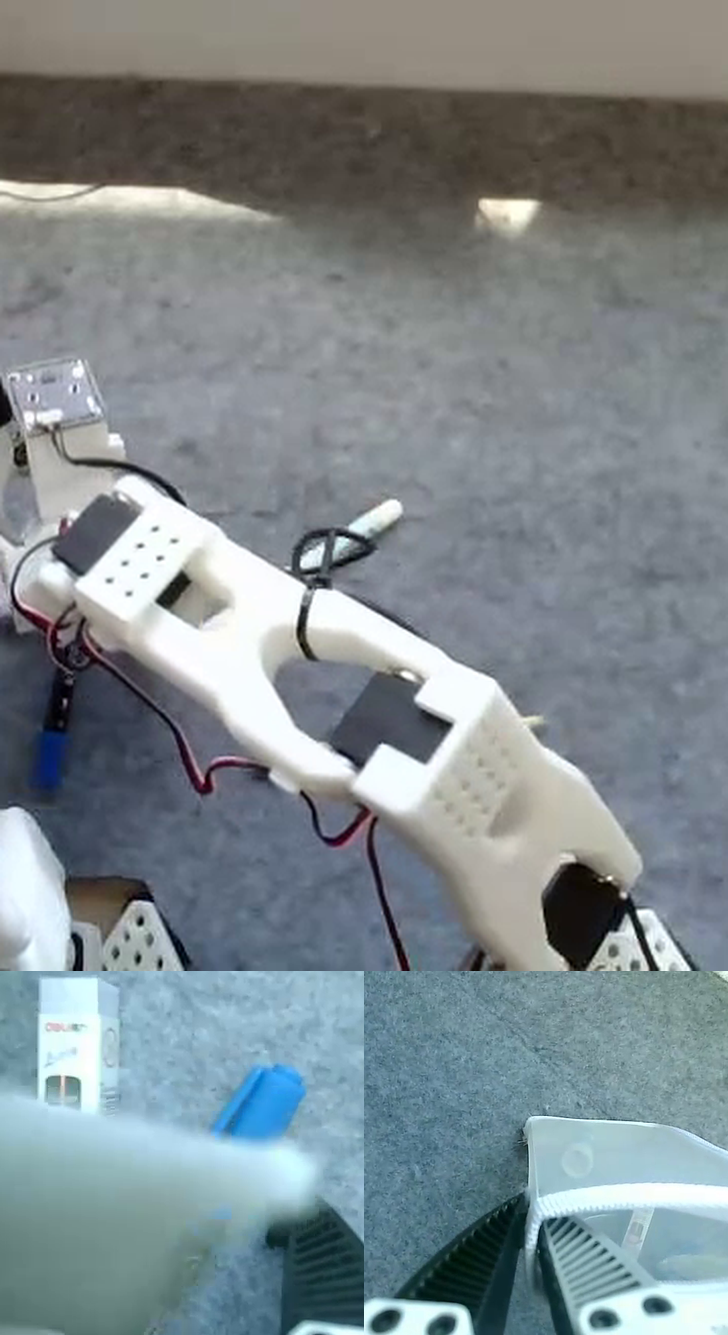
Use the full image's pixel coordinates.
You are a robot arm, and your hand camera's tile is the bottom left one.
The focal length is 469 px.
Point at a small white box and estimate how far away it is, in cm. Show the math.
Location: (79, 1046)
Edges: (78, 977), (78, 1109)
Size in the image = 1109 - 977 = 132 px
True size ≈ 3.1 cm
Depth = focal length × true size / size in the image = 469 × 3.1 / 132 = 11.0 cm
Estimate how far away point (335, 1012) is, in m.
0.11
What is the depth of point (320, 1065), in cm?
11.3
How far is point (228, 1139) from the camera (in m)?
0.12
